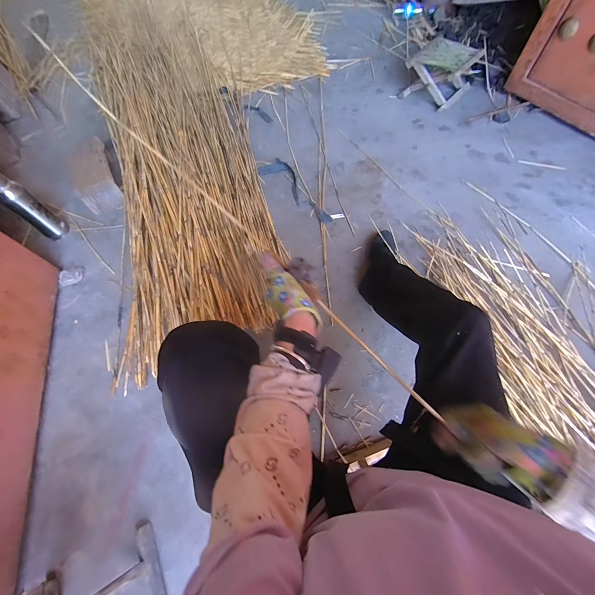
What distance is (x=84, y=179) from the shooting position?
1123 mm

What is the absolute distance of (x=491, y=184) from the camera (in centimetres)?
112.8

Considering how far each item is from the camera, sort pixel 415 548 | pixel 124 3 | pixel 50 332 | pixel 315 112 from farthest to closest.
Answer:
pixel 124 3 → pixel 315 112 → pixel 50 332 → pixel 415 548

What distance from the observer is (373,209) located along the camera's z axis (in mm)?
1089

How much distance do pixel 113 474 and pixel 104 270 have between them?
26.01 inches

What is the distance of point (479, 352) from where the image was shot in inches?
17.77

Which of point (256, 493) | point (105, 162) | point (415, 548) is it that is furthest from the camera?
point (105, 162)

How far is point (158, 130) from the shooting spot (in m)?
1.22

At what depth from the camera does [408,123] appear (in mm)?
1306

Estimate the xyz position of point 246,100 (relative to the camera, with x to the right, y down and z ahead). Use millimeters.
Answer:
(-248, -965, 1403)

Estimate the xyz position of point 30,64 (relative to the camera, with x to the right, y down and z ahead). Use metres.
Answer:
(-1.490, -1.299, 1.602)

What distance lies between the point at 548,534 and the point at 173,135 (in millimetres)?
1495

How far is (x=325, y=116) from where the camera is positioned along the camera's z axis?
1.33 m

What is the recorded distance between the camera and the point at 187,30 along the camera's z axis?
1.63 m

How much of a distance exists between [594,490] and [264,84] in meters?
1.80

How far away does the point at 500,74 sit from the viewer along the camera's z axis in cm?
135.9

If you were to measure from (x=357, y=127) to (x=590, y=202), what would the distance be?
928mm

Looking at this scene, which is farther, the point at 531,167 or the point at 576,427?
the point at 531,167

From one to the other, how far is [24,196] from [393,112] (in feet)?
4.93

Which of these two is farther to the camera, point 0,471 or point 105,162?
point 105,162

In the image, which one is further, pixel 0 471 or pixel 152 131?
pixel 152 131

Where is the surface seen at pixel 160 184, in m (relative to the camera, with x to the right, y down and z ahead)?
(-0.508, -0.419, 1.062)

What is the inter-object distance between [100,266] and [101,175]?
0.34 meters
